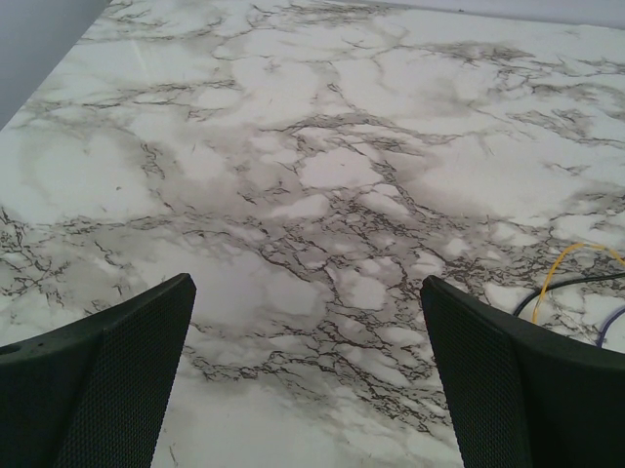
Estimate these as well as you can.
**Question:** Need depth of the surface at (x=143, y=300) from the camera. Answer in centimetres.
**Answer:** 11.4 cm

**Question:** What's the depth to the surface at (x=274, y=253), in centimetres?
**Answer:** 23.8 cm

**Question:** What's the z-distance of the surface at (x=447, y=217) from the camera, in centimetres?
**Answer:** 25.6 cm

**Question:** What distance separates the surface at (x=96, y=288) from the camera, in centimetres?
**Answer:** 22.3 cm

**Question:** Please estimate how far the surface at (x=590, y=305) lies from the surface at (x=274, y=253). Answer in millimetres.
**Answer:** 191 mm

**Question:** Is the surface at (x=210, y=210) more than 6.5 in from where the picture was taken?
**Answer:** Yes

